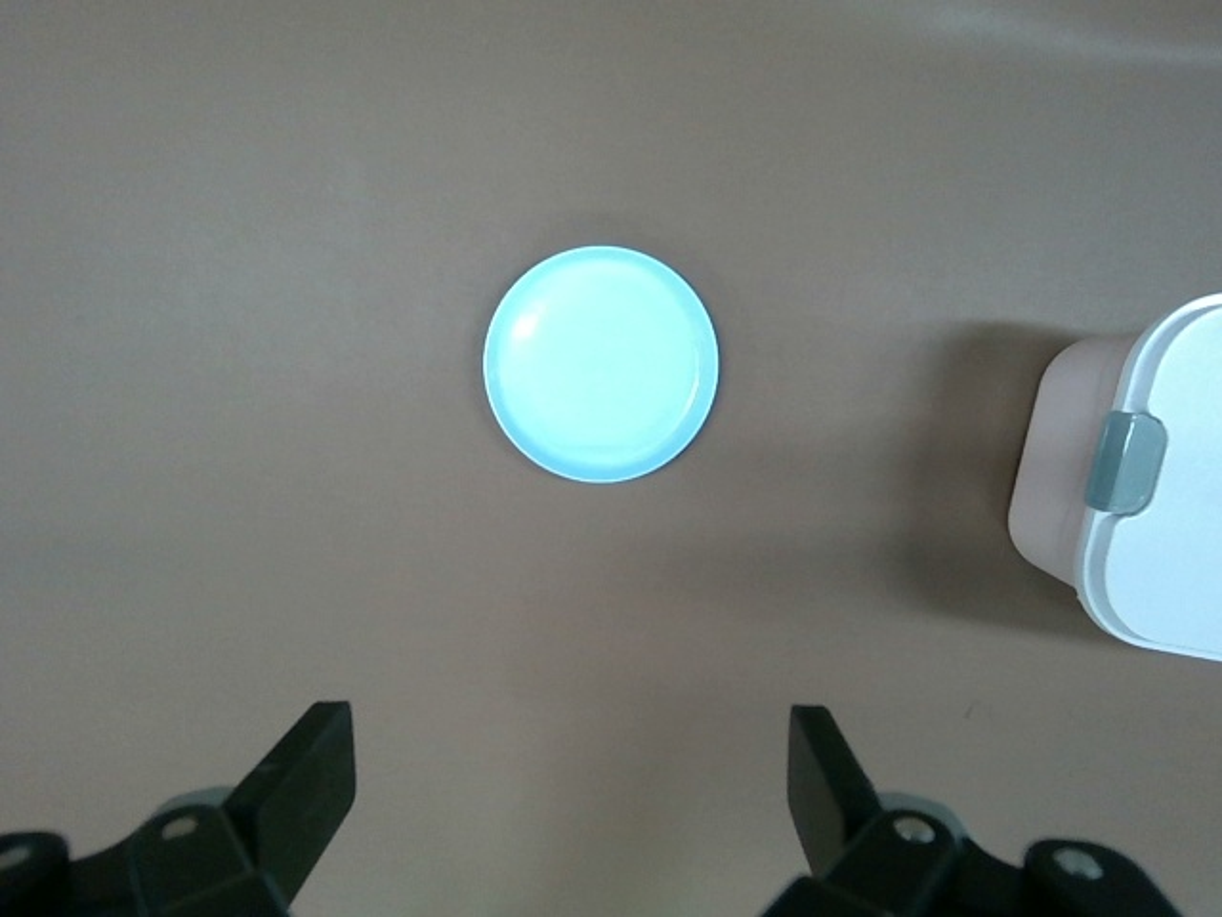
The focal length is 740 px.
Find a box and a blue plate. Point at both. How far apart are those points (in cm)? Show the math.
Box: at (1148, 505), depth ≈ 47.5 cm
Blue plate: at (602, 365), depth ≈ 59.9 cm
Gap across the image ≈ 37.1 cm
Depth gap = 59.9 - 47.5 = 12.4 cm
Distance = √(gap across the image² + depth gap²) = √(37.1² + 12.4²) = 39.1 cm
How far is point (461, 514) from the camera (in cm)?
61.8
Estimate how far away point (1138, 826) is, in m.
0.68
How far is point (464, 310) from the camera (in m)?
0.59
